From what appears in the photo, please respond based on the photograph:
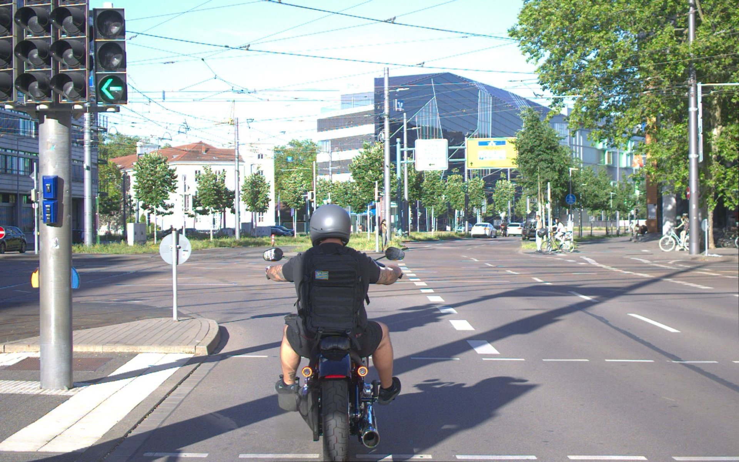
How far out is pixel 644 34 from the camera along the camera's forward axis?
59.2m

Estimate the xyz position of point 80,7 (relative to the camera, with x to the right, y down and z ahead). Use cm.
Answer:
(-236, -179, 1083)

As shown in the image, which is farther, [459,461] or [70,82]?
[70,82]

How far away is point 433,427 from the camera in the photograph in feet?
31.5

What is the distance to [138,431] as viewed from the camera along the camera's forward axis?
9177 mm

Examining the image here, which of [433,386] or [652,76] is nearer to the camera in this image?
[433,386]

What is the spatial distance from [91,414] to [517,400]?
11.6ft

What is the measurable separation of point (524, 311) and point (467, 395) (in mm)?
9753

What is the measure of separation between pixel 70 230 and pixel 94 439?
9.18 feet

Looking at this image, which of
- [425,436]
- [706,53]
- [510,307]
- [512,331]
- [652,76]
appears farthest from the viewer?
[652,76]

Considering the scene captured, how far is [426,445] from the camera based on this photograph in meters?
8.80

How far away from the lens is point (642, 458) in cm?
849

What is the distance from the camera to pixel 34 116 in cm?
1105

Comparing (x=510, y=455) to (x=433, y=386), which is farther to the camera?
(x=433, y=386)

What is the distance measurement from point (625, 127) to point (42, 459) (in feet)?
199

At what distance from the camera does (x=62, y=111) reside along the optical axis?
36.4 feet

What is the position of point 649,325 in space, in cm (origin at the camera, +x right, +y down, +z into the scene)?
(401, 140, 1875)

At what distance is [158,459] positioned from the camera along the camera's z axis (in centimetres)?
828

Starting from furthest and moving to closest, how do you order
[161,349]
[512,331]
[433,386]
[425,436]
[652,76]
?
[652,76] → [512,331] → [161,349] → [433,386] → [425,436]

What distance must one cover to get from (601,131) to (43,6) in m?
56.8

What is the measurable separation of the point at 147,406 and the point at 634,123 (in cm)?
5791

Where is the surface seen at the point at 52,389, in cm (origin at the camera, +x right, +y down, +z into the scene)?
(-267, 138, 1119)

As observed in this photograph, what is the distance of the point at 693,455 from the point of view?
28.1 feet
